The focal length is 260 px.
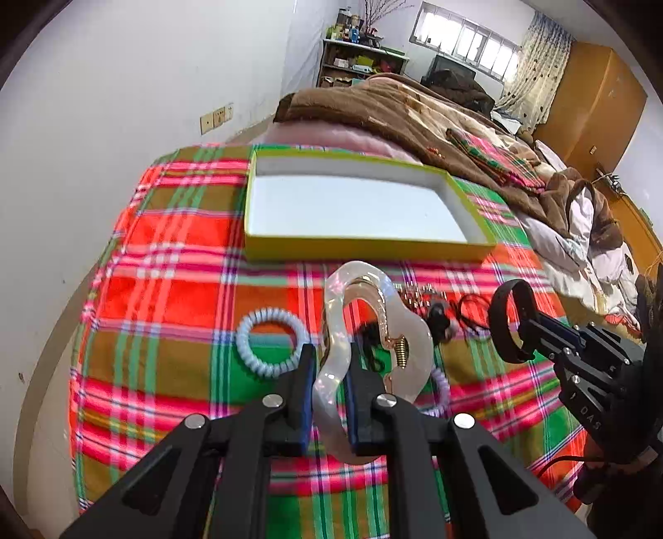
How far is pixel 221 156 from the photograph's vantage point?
11.90 inches

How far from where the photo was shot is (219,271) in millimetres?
201

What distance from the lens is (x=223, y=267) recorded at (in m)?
0.204

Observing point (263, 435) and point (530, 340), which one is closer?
point (263, 435)

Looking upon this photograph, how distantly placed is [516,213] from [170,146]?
119.4cm

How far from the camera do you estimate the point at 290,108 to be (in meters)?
0.447

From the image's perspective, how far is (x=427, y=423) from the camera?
66mm

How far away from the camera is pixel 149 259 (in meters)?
0.192

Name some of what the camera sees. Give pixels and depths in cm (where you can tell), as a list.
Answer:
- plaid blanket [174, 257]: 19.8 cm
- yellow-green box [365, 244]: 21.8 cm
- blue coil tie [267, 344]

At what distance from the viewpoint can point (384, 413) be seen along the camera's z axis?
0.070 m

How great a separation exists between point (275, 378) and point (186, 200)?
215 mm

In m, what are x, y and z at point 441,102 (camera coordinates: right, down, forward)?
(0.738, -1.181, 1.213)

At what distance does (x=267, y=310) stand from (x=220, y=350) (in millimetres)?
47

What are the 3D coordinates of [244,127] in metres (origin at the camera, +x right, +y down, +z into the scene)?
(-0.470, -0.894, 1.195)

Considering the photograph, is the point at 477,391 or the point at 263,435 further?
the point at 477,391

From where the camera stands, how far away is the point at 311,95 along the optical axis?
453 millimetres

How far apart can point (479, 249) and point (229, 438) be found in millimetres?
290
